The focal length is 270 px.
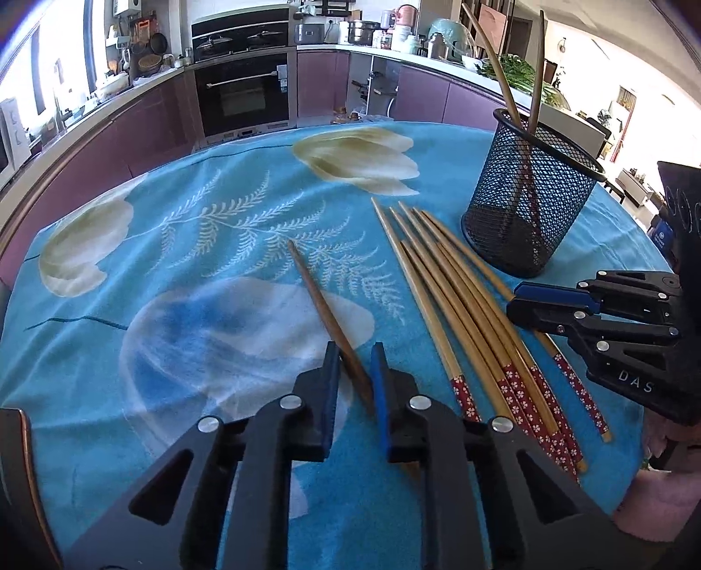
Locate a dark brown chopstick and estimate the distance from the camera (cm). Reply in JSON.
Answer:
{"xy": [327, 307], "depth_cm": 14.4}

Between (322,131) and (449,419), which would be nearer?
(449,419)

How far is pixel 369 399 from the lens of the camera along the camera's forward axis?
115 millimetres

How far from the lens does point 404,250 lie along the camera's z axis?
0.576ft

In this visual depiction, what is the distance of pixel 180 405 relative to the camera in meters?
0.10

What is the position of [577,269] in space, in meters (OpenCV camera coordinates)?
(0.202, -0.013, 0.181)

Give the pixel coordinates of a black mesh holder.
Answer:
(526, 206)

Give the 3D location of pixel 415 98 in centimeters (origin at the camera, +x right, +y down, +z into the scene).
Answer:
(29.1, -86.0, 101.9)

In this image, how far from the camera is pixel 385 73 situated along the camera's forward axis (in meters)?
1.24

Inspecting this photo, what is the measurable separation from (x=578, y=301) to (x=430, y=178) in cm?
17.4

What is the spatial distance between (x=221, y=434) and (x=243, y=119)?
2.43 m

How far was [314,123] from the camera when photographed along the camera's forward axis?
2.09 meters

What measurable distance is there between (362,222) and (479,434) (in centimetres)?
15.6

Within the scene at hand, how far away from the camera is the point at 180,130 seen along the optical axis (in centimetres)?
145.0

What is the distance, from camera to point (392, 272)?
0.534ft

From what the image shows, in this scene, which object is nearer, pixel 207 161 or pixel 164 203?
pixel 164 203

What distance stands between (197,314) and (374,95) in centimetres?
177.5

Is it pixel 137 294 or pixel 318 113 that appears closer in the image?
pixel 137 294

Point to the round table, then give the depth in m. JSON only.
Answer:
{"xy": [175, 228], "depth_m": 0.169}

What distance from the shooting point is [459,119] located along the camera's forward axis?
82.0 centimetres
